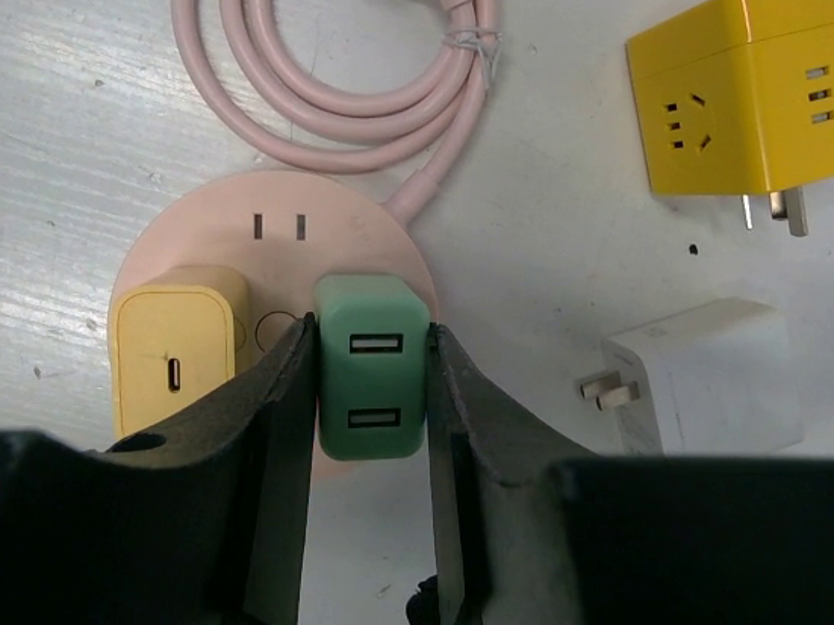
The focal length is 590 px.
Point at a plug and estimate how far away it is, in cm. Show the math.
Pixel: (697, 382)
Edges: (596, 404), (788, 367)
Span in the image = √((788 - 596)² + (404 - 367)²) = 196 px
Real span ≈ 6.9 cm
Depth = focal length × real span / span in the image = 590 × 6.9 / 196 = 20.8 cm
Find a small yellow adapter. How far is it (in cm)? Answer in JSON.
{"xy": [760, 87], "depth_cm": 16.3}
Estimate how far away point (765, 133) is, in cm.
16.5
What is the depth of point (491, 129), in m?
0.212
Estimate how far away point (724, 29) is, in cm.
16.5
